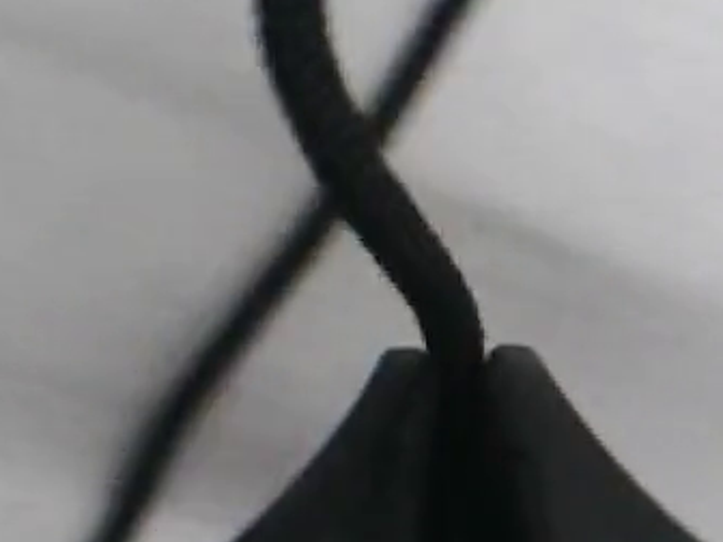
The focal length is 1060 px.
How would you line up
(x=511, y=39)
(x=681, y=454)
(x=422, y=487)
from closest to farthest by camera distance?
(x=422, y=487), (x=511, y=39), (x=681, y=454)

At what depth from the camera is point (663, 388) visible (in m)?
0.205

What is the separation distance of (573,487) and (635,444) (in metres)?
0.129

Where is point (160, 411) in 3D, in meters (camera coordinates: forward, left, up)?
(0.201, 0.037, -0.026)

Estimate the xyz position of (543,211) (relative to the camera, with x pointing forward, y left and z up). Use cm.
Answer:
(19.4, -3.4, 1.1)

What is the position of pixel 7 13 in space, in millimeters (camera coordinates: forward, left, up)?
(179, 59, 43)

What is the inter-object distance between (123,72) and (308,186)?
1.47 inches

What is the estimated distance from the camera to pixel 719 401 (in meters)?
0.207

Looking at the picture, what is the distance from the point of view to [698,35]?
0.185m

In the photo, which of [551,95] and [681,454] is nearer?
[551,95]

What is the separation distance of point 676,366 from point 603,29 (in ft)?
0.220

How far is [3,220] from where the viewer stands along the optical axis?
0.621 ft

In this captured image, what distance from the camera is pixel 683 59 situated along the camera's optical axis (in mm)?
186

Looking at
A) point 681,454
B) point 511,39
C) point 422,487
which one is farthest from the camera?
point 681,454

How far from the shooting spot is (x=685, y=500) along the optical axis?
0.697 feet

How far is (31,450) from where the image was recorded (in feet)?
0.663

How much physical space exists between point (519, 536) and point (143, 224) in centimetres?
12.2

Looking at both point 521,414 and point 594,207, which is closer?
point 521,414

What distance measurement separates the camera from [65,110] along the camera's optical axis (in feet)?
0.604

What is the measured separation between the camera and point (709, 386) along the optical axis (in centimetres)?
20.6

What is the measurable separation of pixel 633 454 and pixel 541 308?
0.036 m

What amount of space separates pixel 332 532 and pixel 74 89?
124mm

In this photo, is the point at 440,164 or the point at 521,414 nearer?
the point at 521,414
